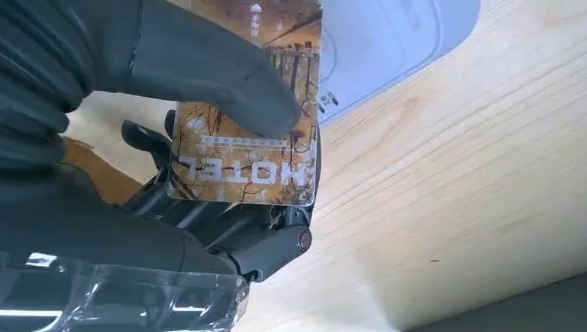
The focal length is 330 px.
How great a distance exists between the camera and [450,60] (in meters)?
0.177

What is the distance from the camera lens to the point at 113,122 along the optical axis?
0.635 feet

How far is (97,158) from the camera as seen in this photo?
0.687 feet

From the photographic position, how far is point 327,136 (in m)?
0.209

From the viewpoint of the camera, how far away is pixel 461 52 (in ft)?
0.570
